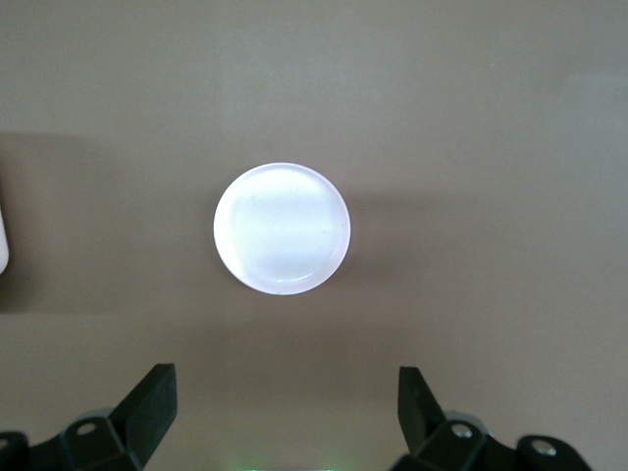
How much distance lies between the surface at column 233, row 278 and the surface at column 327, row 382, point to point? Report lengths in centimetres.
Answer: About 22.3 cm apart.
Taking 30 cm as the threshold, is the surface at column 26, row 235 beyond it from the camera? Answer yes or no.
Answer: yes
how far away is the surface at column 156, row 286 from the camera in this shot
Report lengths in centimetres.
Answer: The surface at column 156, row 286 sits about 55.3 cm away.
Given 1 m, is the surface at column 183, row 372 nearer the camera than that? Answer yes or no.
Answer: yes
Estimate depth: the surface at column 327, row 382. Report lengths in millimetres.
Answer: About 597 mm from the camera.
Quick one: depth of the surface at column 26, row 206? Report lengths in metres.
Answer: Depth: 0.519 m.
